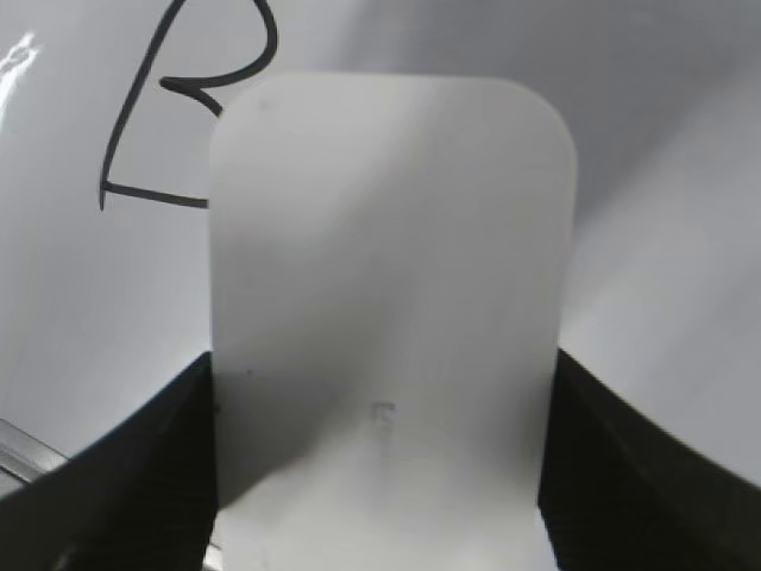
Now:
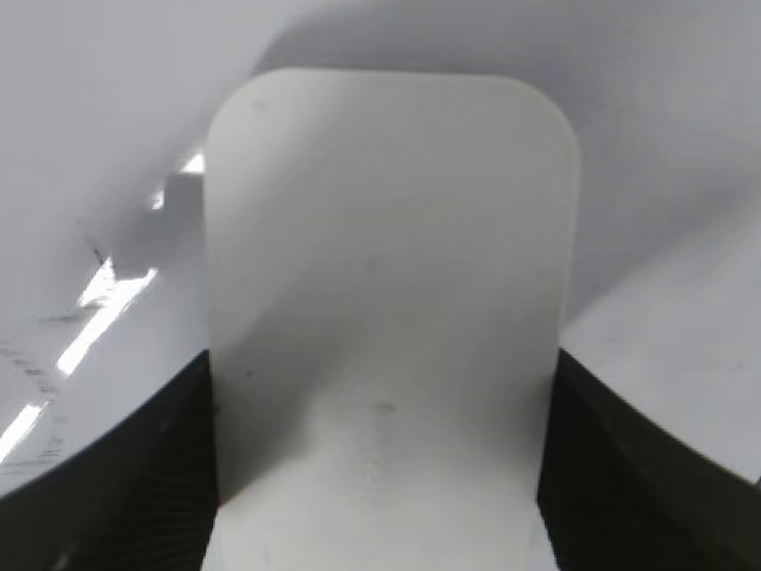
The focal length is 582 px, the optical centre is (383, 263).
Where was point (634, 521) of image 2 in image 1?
on the gripper
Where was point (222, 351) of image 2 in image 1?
moved
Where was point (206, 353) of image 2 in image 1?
on the gripper
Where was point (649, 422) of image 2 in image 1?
on the gripper
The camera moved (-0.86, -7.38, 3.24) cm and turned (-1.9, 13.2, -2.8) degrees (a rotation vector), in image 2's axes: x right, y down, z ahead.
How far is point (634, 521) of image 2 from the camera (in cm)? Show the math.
Match in image 1: it moves with the camera, so can't triangulate
Estimated depth ≈ 7.5 cm
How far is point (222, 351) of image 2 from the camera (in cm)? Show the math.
Match in image 1: it moved, so can't triangulate
Estimated depth ≈ 10.3 cm
